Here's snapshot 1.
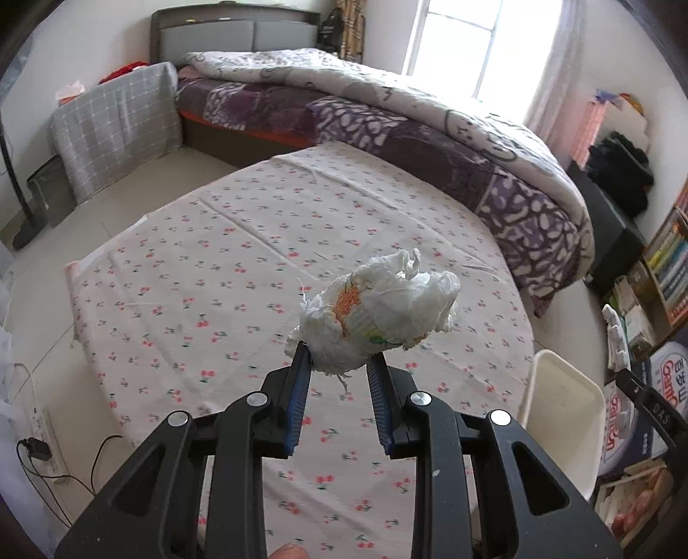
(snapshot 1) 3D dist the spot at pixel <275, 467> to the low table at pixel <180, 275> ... 10.2 in.
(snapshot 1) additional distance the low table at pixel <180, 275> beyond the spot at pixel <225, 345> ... 1.8 in.
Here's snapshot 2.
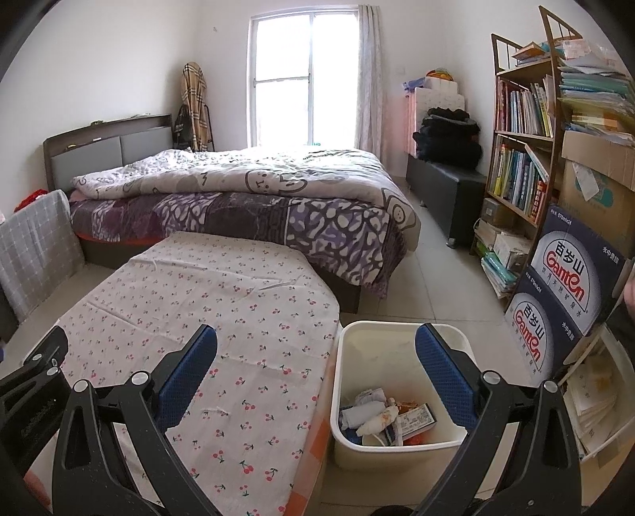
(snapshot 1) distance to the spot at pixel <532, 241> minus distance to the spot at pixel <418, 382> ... 7.7 in.
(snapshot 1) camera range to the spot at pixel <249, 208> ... 15.9 in.
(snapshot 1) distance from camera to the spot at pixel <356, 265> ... 14.1 in.
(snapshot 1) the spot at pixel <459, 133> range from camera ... 21.1 in.
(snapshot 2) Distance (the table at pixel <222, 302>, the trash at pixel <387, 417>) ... 15.4 in.
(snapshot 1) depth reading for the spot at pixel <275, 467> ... 7.6 in.
